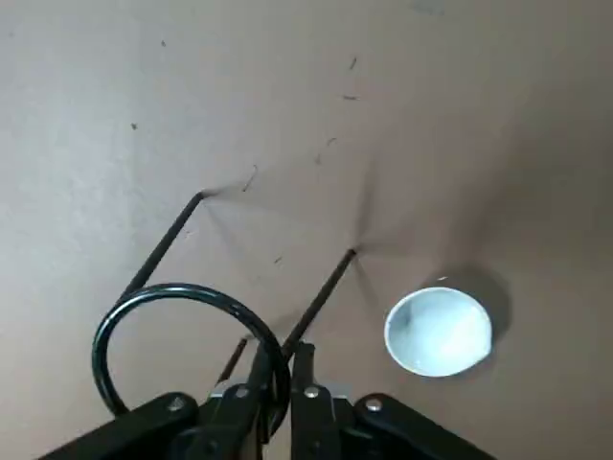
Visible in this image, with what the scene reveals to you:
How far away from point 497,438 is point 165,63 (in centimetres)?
35.6

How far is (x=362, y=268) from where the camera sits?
25.4 cm

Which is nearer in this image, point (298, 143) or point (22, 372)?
point (298, 143)

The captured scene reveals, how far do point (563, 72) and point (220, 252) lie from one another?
0.773 ft

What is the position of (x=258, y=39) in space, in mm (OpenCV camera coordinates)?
(-29, -114, 219)

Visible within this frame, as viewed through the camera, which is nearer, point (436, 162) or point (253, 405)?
point (253, 405)

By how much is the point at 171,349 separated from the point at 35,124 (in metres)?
0.192

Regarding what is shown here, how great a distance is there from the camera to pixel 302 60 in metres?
0.219

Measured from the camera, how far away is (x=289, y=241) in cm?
25.5

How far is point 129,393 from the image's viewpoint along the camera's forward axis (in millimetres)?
319

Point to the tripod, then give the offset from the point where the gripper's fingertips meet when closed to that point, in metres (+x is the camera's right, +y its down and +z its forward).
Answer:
(183, 325), offset (-0.089, 0.019, 0.133)

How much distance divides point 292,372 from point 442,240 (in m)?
0.151

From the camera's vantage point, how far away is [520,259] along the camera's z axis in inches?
9.33

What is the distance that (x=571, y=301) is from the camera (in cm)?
24.1

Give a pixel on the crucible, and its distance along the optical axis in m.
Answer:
(439, 331), 0.251 m

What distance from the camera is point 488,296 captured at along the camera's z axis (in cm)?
24.8

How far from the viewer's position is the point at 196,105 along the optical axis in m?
0.235

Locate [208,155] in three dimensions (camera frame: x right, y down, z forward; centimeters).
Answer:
(-6.6, -5.0, 24.5)

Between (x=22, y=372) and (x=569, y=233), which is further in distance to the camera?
(x=22, y=372)
